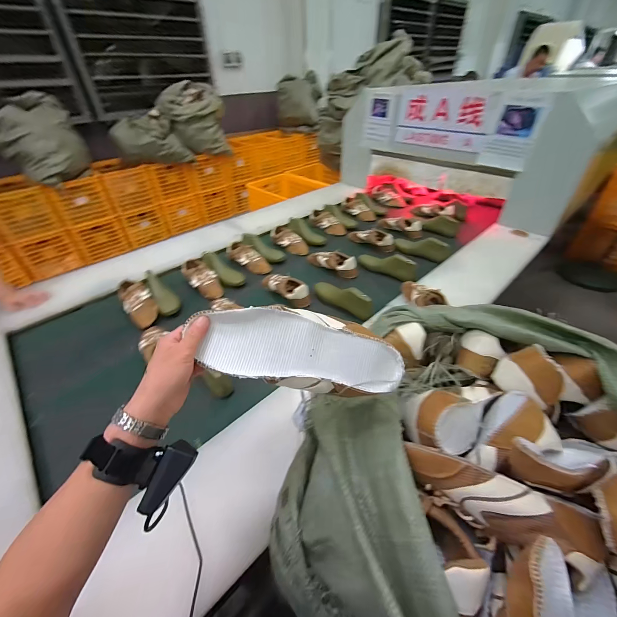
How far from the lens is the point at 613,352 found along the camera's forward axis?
1.450 feet

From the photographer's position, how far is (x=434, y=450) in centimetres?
38.8

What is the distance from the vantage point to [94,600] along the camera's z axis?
45.4 cm

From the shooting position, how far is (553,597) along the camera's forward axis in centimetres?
31.3

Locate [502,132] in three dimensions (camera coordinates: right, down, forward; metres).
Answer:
(0.894, -0.811, 1.355)

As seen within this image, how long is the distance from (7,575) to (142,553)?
32.6 cm

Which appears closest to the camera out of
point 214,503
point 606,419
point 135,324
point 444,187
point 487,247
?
point 606,419

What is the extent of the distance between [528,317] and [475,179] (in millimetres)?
1244

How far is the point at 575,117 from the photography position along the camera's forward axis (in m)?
1.155

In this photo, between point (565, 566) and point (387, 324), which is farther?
point (387, 324)

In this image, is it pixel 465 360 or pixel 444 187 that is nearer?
pixel 465 360

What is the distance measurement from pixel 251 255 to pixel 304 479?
102.5 cm

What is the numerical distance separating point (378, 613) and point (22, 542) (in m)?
0.359

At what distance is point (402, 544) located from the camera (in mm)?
344

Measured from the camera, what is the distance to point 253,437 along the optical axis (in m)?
0.679

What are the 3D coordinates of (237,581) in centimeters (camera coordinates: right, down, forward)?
(-12.2, 46.8, 50.4)

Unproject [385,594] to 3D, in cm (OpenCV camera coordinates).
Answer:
(8.3, 30.9, 31.7)

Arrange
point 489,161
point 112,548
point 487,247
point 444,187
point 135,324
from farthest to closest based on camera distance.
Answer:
point 444,187 → point 489,161 → point 487,247 → point 135,324 → point 112,548

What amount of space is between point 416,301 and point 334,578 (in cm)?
76.8

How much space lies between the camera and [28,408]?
2.573ft

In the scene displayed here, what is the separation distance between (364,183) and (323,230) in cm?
62.8

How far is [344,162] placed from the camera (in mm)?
2005
